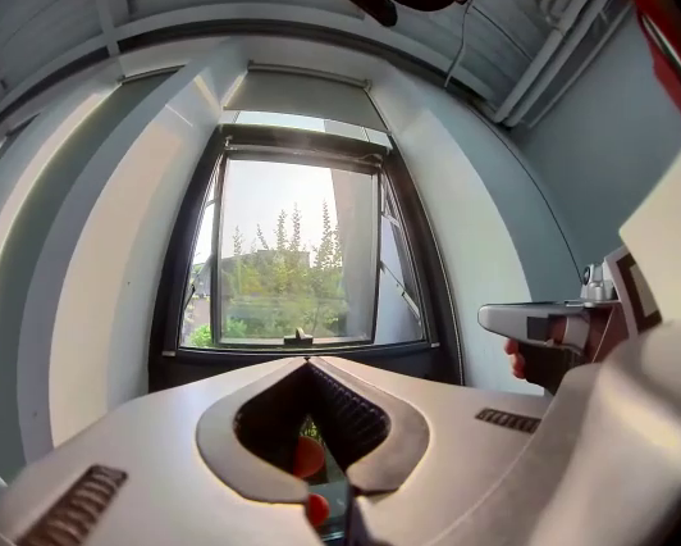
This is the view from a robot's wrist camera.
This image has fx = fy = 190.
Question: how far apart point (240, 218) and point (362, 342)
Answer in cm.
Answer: approx. 72.9 centimeters

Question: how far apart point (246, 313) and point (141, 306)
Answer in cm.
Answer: approx. 46.4 centimeters

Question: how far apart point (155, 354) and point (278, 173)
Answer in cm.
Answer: approx. 74.1 centimeters

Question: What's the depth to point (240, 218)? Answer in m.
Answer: approx. 0.672 meters

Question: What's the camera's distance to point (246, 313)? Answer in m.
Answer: approx. 0.704 meters

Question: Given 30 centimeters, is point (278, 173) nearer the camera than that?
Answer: no

